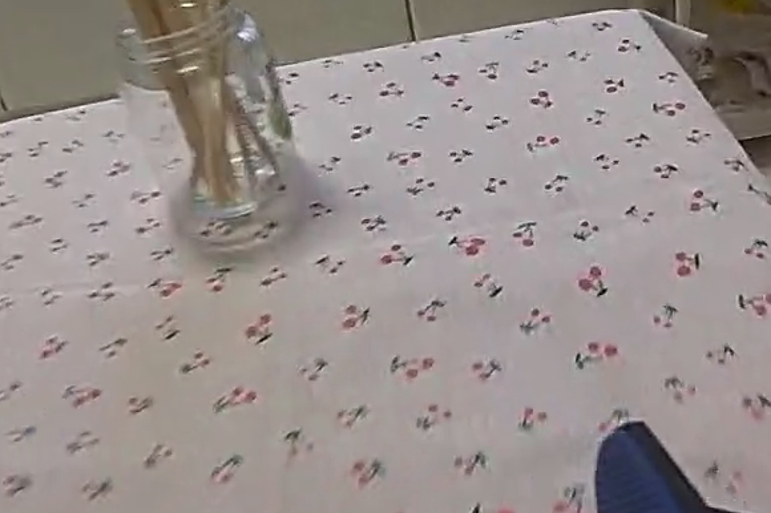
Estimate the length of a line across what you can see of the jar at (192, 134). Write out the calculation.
True span ≈ 8.3 cm
Edges: (141, 147), (286, 111)
Span in pixels = √((286 - 141)² + (147 - 111)²) = 149 px
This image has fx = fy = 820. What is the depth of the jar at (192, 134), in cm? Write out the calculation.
Distance = focal length × true span / span in pixels = 820 × 8.3 / 149 = 45.7 cm
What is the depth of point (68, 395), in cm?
38.6
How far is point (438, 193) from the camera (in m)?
0.438
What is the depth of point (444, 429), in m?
0.322
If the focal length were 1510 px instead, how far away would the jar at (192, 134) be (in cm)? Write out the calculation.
Distance = focal length × true span / span in pixels = 1510 × 8.3 / 149 = 84.1 cm
